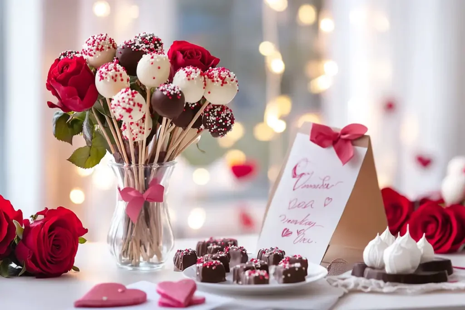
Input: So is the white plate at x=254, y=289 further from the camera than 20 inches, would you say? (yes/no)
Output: Yes
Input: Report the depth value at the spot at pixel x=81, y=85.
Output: About 41.1 inches
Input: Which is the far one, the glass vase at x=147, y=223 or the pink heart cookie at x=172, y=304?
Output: The glass vase
